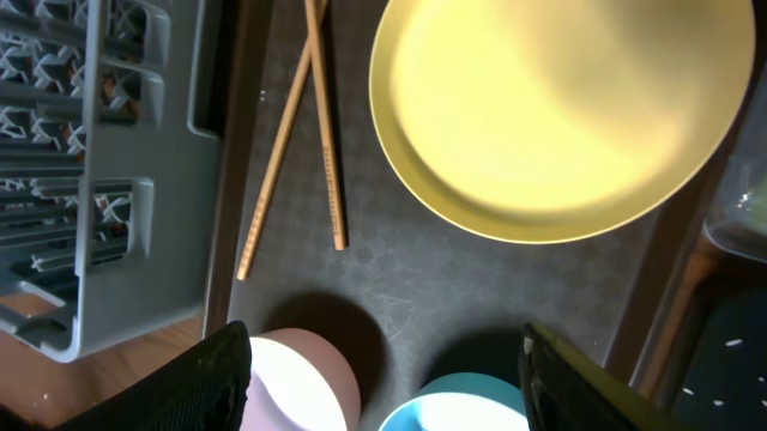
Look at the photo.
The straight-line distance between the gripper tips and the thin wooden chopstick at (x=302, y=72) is 23cm.
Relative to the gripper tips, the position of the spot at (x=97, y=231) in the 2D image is higher.
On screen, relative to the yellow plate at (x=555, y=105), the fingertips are lower.
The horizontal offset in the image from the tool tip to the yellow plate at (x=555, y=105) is 10cm right.
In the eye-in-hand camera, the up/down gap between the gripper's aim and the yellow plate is 4cm up.
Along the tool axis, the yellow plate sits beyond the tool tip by 15cm.
